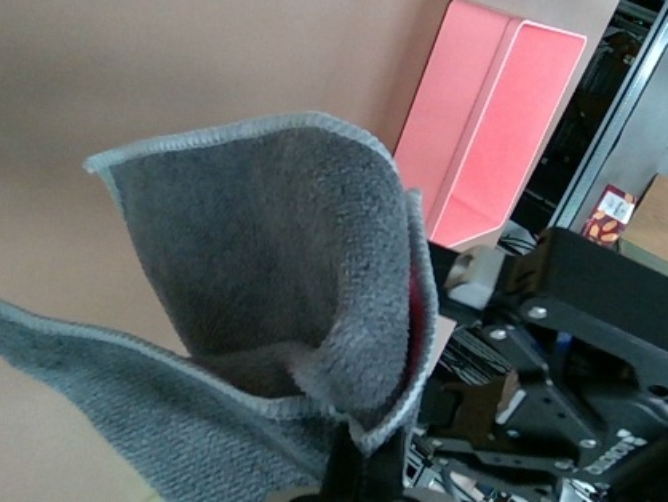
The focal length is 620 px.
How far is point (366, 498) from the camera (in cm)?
12.6
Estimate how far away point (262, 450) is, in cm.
17.3
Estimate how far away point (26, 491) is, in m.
0.62
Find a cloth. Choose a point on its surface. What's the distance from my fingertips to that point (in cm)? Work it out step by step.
Where the fingertips would meet: pixel (368, 461), depth ≈ 16.4 cm
Cloth: pixel (277, 229), depth ≈ 18.6 cm
Ahead = object depth - fingertip depth = 18.6 - 16.4 = 2.2 cm
Right of the fingertips ≈ -2.9 cm
Down from the fingertips ≈ -6.2 cm
Straight-line distance = √(ahead² + right² + down²) = √(2.2² + (-2.9)² + (-6.2)²) = 7.2 cm
